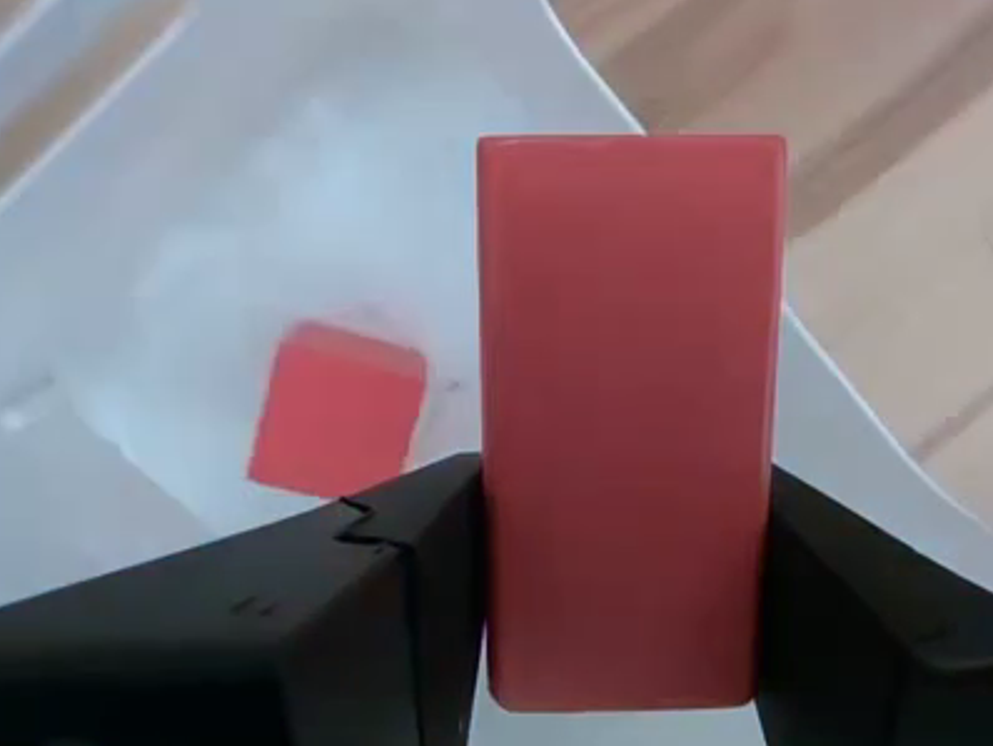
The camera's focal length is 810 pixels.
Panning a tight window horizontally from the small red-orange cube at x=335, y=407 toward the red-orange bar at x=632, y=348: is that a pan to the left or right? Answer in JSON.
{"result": "right"}

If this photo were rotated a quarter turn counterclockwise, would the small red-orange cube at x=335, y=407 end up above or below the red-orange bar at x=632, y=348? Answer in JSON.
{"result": "below"}

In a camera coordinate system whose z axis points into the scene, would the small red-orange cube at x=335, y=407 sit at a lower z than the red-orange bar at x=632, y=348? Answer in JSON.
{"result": "no"}

